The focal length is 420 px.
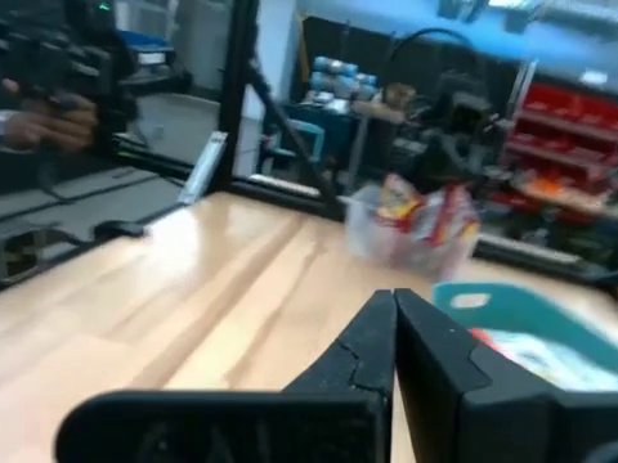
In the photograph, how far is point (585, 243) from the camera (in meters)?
2.624

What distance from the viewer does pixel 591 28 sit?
409.5 centimetres

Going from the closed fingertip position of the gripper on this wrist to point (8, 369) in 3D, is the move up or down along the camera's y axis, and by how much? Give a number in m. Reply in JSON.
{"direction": "down", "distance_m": 0.078}

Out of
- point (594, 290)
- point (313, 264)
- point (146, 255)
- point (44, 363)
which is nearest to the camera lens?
point (44, 363)

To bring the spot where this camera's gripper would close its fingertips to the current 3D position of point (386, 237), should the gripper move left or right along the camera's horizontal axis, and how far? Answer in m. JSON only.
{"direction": "right", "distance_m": 0.092}

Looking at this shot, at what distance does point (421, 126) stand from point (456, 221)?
0.158 metres

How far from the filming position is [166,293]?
0.434 meters

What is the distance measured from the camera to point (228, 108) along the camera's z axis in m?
0.744

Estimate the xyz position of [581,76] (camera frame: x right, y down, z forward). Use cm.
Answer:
(290.2, -165.9, 412.2)

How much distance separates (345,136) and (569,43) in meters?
3.214

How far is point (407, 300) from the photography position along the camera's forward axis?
0.095 meters

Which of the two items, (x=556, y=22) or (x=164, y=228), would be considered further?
(x=556, y=22)

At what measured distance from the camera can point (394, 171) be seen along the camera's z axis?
1.995 feet

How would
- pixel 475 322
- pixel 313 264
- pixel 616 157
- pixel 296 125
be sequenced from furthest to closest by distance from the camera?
pixel 616 157
pixel 296 125
pixel 313 264
pixel 475 322

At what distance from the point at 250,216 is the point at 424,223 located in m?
0.282

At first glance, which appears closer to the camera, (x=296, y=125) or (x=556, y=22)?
(x=296, y=125)

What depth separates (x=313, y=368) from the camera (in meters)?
0.065

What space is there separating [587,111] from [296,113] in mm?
3053

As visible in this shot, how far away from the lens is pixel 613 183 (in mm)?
2850

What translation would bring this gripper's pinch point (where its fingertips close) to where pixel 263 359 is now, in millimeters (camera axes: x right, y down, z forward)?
(-60, 92, 257)

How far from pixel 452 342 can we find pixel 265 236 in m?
0.563

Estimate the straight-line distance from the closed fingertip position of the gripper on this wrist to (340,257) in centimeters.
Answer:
49.6

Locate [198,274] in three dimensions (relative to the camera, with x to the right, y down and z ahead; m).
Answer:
(-0.123, 0.049, 0.482)

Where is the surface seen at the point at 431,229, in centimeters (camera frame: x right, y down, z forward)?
(17.3, -0.3, 56.9)

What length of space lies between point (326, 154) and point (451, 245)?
2369 mm

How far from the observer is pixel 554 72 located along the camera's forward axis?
4010 millimetres
